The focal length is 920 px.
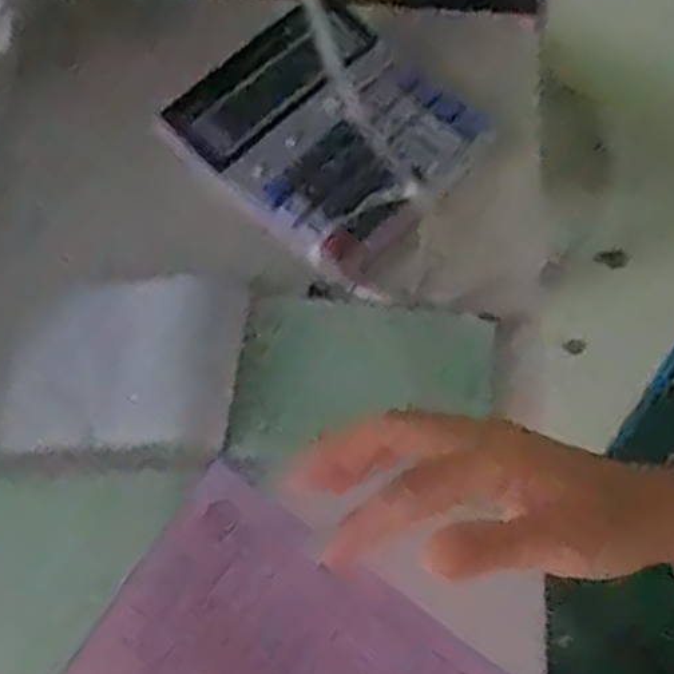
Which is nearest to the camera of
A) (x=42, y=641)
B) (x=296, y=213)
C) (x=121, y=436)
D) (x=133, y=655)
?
(x=133, y=655)

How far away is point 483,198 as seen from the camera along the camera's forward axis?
22.80 inches

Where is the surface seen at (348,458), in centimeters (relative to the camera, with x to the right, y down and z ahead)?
(0.5, 5.1, 38.6)

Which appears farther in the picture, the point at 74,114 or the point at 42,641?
the point at 74,114

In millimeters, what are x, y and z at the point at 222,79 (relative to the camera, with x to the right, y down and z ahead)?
(-73, -166, 598)

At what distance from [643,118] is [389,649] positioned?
0.49 meters

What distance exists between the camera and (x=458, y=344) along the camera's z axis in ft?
1.78

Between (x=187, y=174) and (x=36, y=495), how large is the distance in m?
0.22

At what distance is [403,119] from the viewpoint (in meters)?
0.59

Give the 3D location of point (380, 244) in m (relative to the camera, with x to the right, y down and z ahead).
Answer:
(0.026, -0.056, 0.558)

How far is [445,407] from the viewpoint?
1.737 feet

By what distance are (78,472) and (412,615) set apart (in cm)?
23.4

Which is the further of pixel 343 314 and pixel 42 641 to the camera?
pixel 343 314

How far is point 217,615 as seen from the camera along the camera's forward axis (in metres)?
0.34

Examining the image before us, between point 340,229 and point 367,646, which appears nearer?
point 367,646

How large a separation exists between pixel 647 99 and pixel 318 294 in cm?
31.0

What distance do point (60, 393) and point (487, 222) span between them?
27.8 centimetres

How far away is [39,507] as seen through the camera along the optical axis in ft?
1.63

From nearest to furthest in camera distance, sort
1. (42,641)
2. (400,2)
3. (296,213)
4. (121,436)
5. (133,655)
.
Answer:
(133,655) < (42,641) < (121,436) < (296,213) < (400,2)

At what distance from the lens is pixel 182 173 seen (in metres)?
0.58

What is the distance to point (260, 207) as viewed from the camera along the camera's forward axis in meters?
0.57

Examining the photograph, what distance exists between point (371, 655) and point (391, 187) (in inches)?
12.12

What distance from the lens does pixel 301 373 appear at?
0.54m
